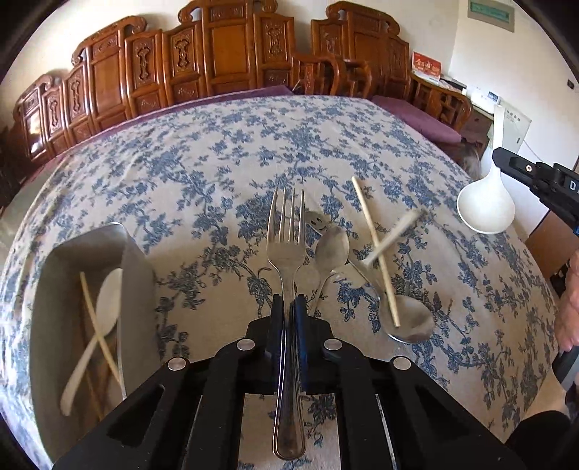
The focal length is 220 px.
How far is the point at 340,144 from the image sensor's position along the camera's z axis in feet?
1.100

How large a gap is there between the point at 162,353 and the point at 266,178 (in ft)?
0.727

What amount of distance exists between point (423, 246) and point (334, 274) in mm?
112

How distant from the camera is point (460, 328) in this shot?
152 mm

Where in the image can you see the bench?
[228, 48]

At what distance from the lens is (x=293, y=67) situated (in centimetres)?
89.6

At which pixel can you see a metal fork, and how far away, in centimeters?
[287, 250], 16.1 centimeters

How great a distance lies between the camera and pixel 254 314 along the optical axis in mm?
163

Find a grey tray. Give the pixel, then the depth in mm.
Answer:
[138,275], 141 mm

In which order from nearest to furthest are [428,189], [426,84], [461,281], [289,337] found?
[289,337] → [461,281] → [428,189] → [426,84]

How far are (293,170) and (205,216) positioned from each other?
0.423 feet

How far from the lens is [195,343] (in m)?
0.145

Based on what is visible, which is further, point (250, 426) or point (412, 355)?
point (412, 355)

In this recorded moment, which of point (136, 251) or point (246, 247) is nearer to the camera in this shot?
point (136, 251)

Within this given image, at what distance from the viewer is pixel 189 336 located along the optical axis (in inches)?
5.83

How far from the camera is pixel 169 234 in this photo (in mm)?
208

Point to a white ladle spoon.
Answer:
(487,206)

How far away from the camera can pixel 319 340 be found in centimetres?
8.6

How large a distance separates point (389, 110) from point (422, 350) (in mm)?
992

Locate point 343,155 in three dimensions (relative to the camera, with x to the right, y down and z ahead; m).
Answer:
(0.084, -0.138, 0.312)

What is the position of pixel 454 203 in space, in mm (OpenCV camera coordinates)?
(251, -65, 264)
